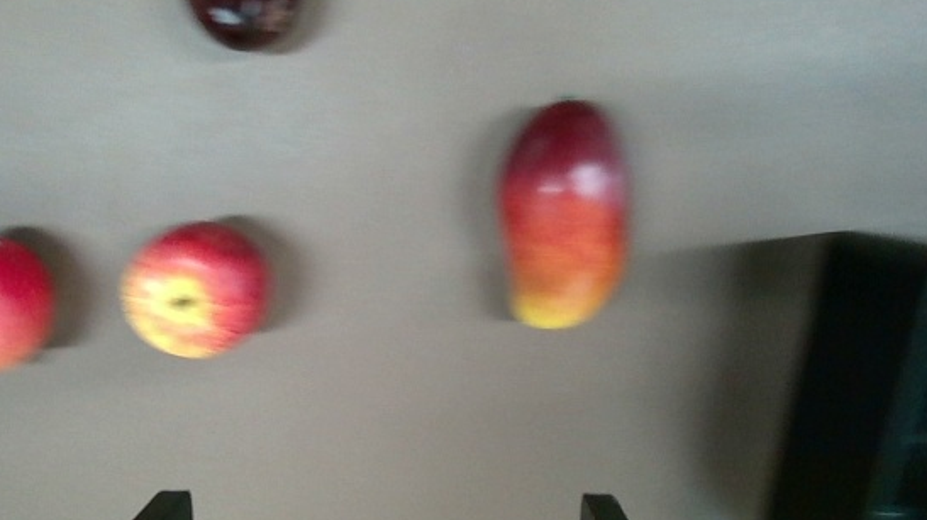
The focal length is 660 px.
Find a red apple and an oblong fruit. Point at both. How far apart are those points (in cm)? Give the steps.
Red apple: pixel (194, 288), depth ≈ 33.6 cm
Oblong fruit: pixel (563, 195), depth ≈ 32.4 cm
Offset in the image plane ≈ 19.2 cm
Depth offset = 33.6 − 32.4 = 1.2 cm
Distance = √(offset in the image plane² + depth offset²) = √(19.2² + 1.2²) = 19.2 cm
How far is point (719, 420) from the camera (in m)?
0.41
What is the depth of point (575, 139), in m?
0.32
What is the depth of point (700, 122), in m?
0.37
